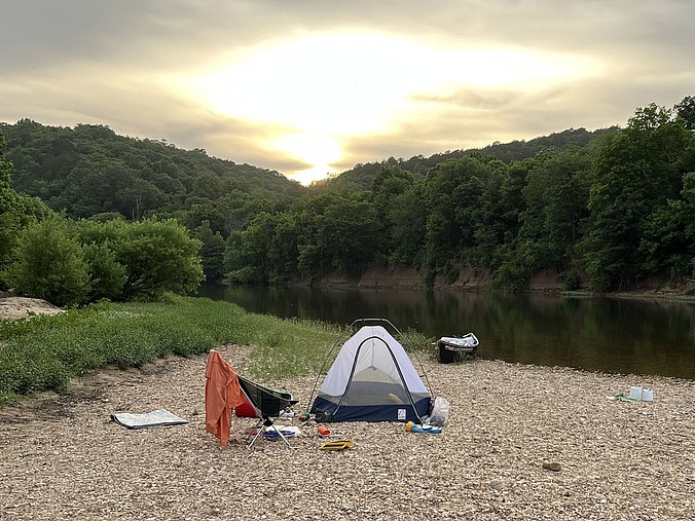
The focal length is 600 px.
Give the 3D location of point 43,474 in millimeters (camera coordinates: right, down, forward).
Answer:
(-4323, 3043, 8498)

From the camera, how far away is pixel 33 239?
28.4m

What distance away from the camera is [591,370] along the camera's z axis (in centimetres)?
2031

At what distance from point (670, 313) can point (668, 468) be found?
34193 millimetres

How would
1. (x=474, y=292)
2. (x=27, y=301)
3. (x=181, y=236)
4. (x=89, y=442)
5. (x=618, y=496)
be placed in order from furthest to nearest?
(x=474, y=292) → (x=181, y=236) → (x=27, y=301) → (x=89, y=442) → (x=618, y=496)

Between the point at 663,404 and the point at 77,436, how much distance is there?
12573mm

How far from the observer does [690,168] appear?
55.9 meters

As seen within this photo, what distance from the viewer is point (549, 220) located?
68.2 m

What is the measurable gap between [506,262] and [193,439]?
213ft

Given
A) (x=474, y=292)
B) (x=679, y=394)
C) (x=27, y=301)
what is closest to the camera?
(x=679, y=394)

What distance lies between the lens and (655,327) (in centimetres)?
3220

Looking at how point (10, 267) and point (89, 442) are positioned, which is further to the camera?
point (10, 267)

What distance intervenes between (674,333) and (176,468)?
27508 mm

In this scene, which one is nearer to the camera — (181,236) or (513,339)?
(513,339)

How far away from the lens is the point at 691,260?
171 feet

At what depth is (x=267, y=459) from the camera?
9.41 metres

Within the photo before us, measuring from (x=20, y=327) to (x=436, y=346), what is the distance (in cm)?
1400

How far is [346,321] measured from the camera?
3810 cm

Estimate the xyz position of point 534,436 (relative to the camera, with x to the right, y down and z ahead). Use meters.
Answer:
(3.34, 3.15, 10.88)

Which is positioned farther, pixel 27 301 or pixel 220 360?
pixel 27 301

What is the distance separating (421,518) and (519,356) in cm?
1751

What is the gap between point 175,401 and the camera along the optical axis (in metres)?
13.5

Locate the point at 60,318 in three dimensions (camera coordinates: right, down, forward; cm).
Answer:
(-994, 199, 2067)
